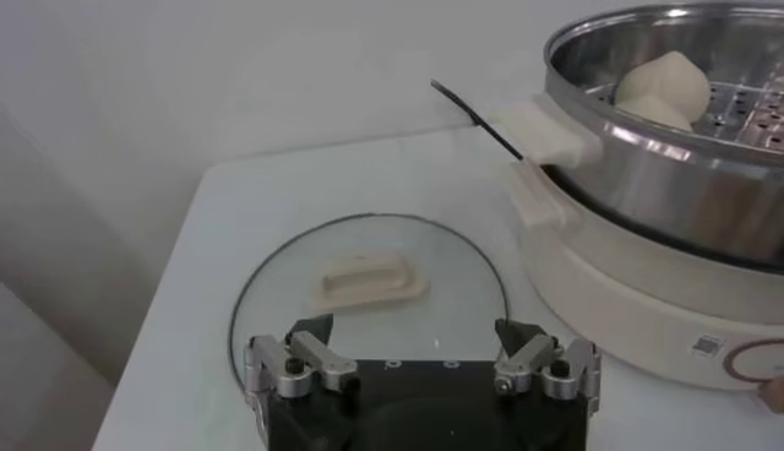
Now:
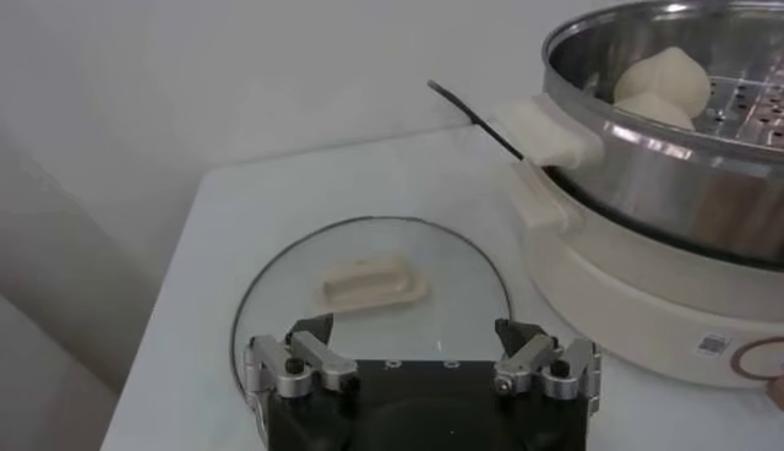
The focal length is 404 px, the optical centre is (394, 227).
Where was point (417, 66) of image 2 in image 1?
[419, 66]
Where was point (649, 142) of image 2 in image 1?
[648, 143]
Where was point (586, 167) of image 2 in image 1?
[585, 167]
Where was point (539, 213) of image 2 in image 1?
[538, 213]
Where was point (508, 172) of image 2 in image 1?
[508, 171]
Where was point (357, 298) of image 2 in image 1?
[355, 294]
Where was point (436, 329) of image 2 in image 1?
[434, 326]
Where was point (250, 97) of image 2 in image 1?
[253, 93]
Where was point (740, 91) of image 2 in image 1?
[739, 97]
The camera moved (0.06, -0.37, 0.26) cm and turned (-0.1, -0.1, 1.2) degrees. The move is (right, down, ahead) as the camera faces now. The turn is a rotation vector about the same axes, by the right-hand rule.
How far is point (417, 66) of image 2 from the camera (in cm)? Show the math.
Same point in image 1: (419, 66)
Lens distortion: small
Corrected for the turn = (419, 66) rotated by (0.1, 0.1, -1.2) degrees = (416, 65)
Disparity in x = 416 − 417 = -1 px, too small to triangulate
Estimated depth ≈ 59.8 cm
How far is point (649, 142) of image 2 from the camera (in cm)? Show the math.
Same point in image 1: (648, 143)
Lens distortion: small
Corrected for the turn = (648, 143) rotated by (0.1, 0.1, -1.2) degrees = (647, 137)
Disparity in y = 137 − 142 = -5 px, too small to triangulate
Estimated depth ≈ 24.5 cm
